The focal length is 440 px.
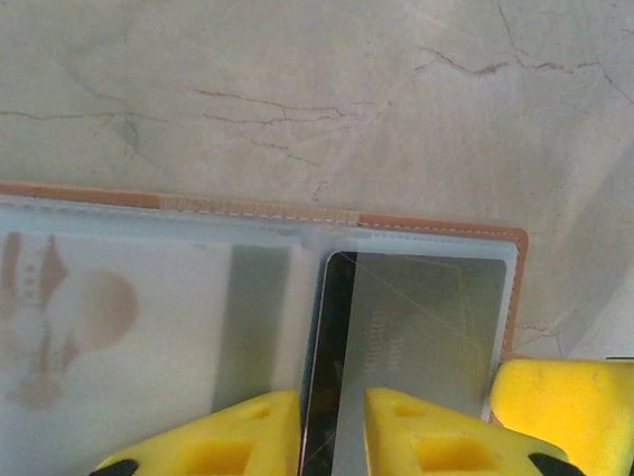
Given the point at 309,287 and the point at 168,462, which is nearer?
the point at 168,462

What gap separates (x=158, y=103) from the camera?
80 millimetres

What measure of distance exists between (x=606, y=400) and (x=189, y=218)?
0.306 ft

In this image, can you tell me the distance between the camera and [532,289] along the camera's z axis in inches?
5.28

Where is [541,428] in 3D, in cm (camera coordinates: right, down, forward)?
(5.3, 4.5, 10.0)

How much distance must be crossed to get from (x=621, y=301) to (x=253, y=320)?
14.4 cm

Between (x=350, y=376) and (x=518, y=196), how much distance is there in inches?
2.81

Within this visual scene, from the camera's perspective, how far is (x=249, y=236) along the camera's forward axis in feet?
0.288

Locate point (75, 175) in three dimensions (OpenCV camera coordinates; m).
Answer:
(-0.041, -0.011, 0.076)

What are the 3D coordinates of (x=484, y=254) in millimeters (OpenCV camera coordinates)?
(44, 4, 113)

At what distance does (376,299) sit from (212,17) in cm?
6.6

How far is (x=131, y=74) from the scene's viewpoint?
0.253 ft

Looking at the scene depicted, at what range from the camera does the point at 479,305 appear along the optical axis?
115 millimetres

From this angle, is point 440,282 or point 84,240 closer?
point 84,240

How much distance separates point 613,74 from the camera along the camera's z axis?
136 millimetres

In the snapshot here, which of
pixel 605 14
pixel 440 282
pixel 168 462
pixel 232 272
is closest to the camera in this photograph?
pixel 168 462

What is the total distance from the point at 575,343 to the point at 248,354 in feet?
0.396

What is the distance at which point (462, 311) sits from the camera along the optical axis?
0.369 ft

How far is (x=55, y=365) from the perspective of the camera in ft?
0.251

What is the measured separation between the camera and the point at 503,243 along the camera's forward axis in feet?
0.385

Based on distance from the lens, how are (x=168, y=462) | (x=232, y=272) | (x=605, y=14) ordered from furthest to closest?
(x=605, y=14) → (x=232, y=272) → (x=168, y=462)

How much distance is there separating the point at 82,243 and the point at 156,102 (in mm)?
28
